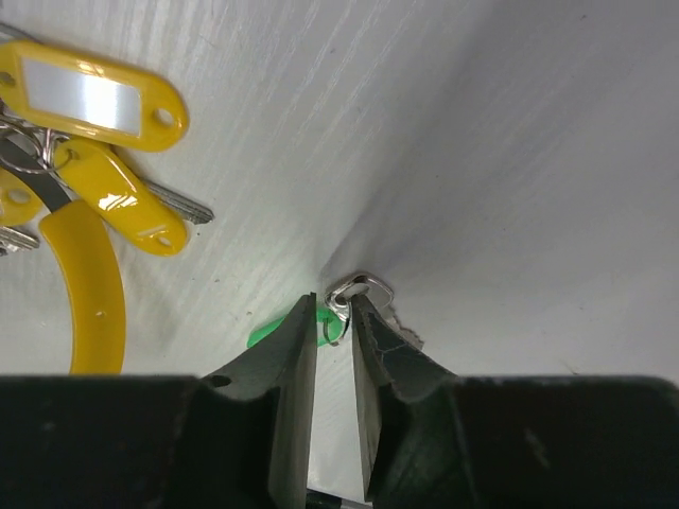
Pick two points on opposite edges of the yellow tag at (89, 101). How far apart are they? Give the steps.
True span: about 2.2 cm
Endpoints: (81, 135), (100, 59)
Apparent span = sqrt((100 - 81)^2 + (135 - 59)^2) = 78 px
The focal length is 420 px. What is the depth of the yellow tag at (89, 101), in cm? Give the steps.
Depth = focal length * true span / apparent span = 420 * 2.2 / 78 = 11.8 cm
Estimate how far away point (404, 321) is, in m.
0.169
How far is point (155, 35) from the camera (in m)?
0.103
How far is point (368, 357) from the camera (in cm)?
9.1
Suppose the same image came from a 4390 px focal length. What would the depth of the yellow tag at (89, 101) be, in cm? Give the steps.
Depth = focal length * true span / apparent span = 4390 * 2.2 / 78 = 123.8 cm
